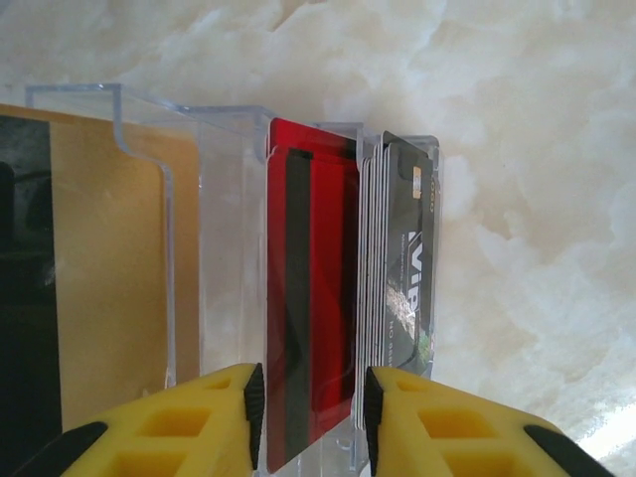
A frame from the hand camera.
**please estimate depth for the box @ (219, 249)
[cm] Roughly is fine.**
approx. 18 centimeters

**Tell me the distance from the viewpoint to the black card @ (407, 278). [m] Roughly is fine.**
approx. 0.13 meters

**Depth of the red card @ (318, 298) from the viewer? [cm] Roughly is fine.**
approx. 11 centimeters

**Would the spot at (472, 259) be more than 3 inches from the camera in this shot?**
yes

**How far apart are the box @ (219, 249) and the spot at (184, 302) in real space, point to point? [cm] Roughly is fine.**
approx. 8 centimeters

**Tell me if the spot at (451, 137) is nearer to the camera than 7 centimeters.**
no

